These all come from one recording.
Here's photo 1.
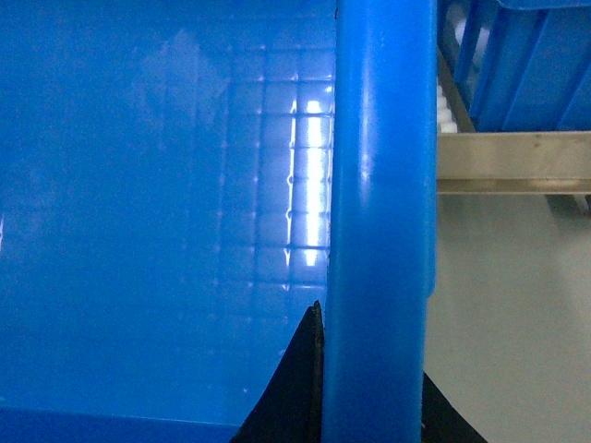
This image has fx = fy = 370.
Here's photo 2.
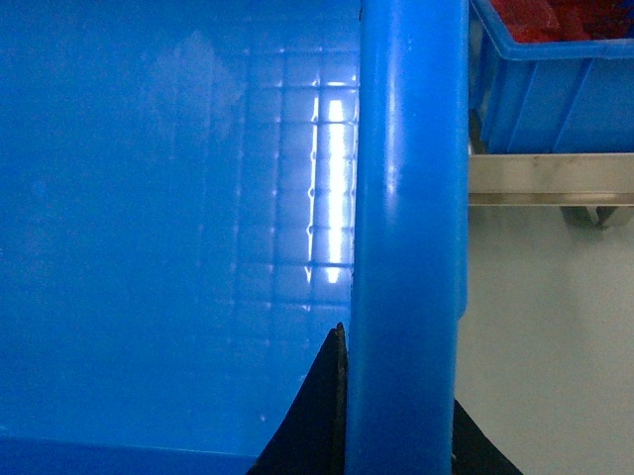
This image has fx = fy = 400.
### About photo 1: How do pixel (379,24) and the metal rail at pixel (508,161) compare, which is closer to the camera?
pixel (379,24)

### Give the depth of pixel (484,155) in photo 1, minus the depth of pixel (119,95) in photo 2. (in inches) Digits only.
9.1

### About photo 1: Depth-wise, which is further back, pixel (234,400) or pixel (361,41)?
pixel (234,400)

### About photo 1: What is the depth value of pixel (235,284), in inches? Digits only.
8.8

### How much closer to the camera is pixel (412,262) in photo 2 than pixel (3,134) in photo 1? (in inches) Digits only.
5.2

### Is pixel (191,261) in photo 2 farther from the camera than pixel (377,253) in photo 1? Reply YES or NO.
YES

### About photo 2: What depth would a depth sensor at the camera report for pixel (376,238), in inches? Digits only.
2.5

